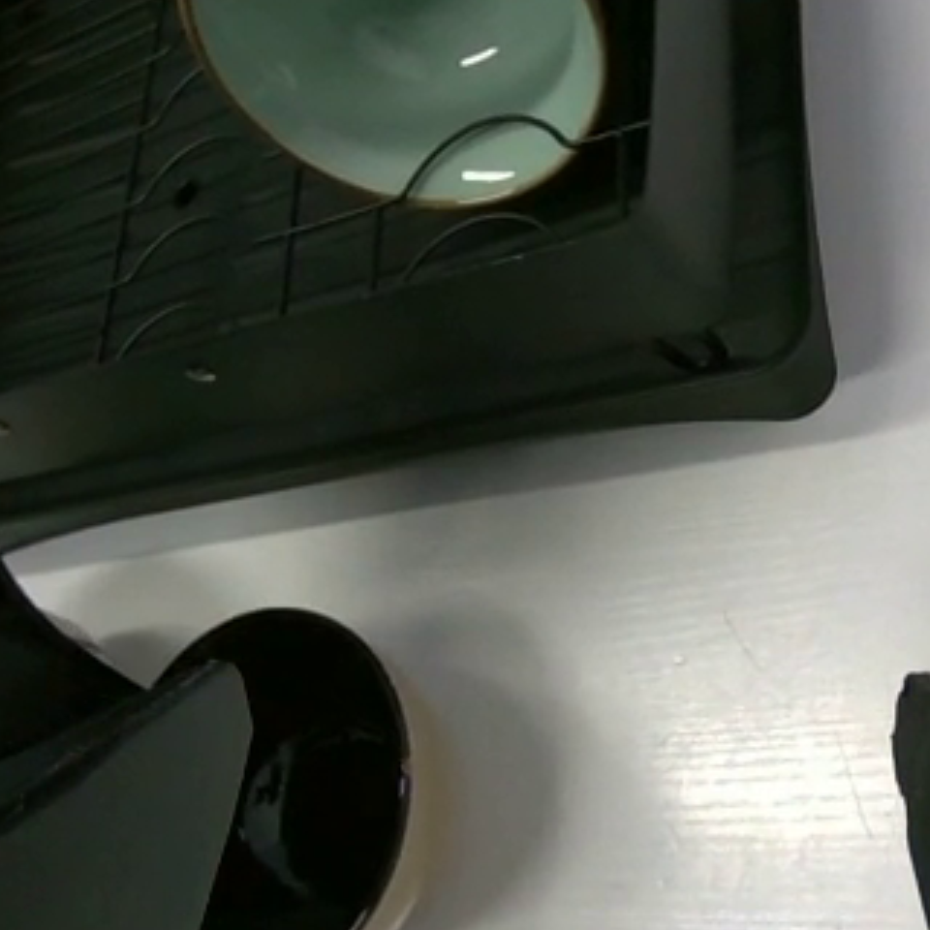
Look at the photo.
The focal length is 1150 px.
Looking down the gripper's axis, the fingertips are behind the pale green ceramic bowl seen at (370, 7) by 256 mm.
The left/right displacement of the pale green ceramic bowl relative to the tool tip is 66 mm left.
